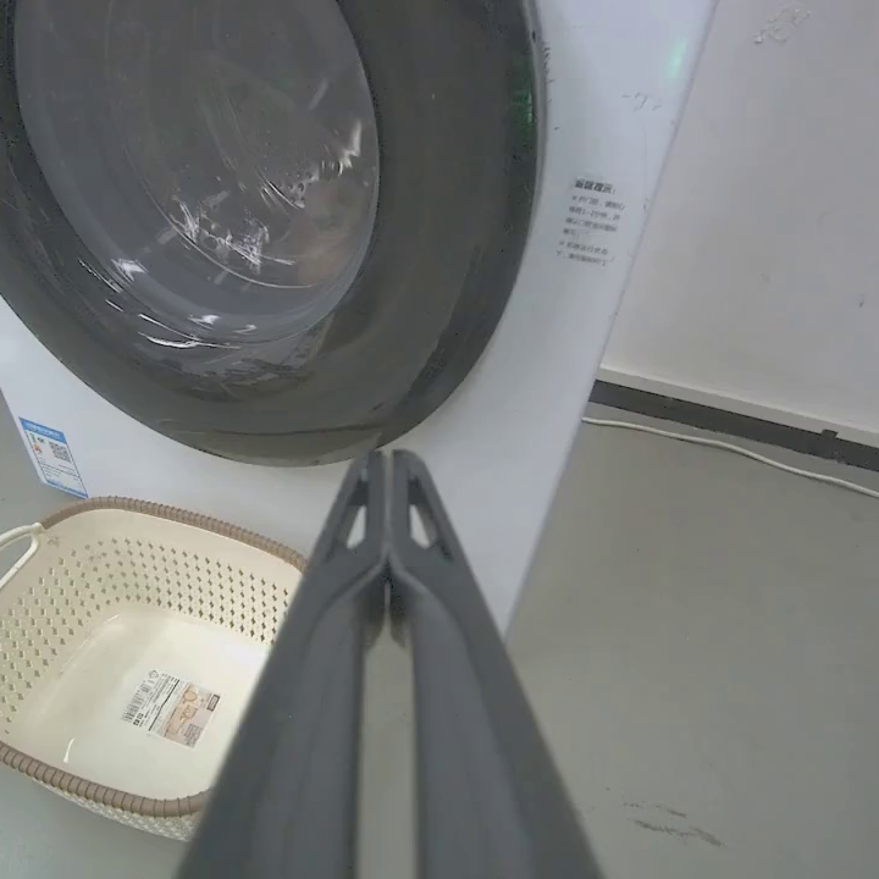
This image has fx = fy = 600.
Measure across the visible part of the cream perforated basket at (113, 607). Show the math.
Real span ≈ 25.5 cm
Endpoints: (39, 783), (156, 505)
Span in pixels = √((156 - 39)² + (783 - 505)²) = 302 px
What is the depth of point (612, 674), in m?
0.638
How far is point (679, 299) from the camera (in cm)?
86.8
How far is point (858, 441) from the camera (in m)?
0.867
